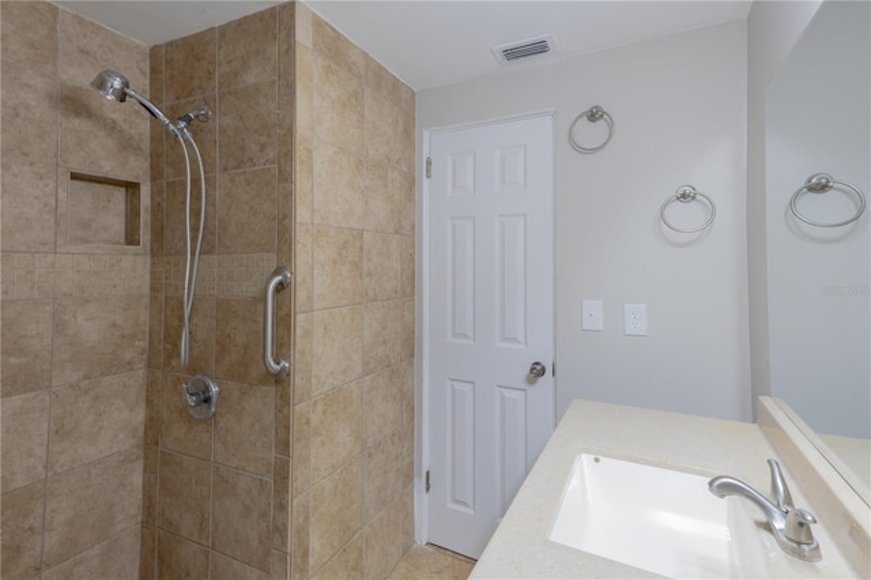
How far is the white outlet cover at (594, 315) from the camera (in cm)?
175.7
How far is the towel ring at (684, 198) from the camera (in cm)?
158.8
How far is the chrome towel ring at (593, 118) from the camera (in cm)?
173.2
